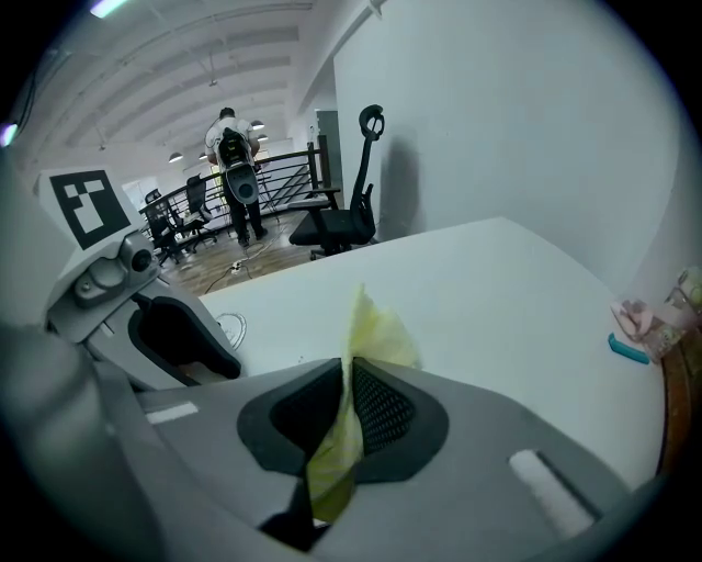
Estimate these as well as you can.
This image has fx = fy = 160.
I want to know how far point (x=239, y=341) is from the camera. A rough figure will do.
about 15 cm
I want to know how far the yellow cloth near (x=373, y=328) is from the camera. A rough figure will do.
about 11 cm
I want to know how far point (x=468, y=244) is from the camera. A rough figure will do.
about 26 cm
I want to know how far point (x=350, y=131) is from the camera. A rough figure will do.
about 140 cm
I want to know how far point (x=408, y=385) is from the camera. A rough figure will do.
about 7 cm
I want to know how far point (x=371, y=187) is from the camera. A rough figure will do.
about 102 cm
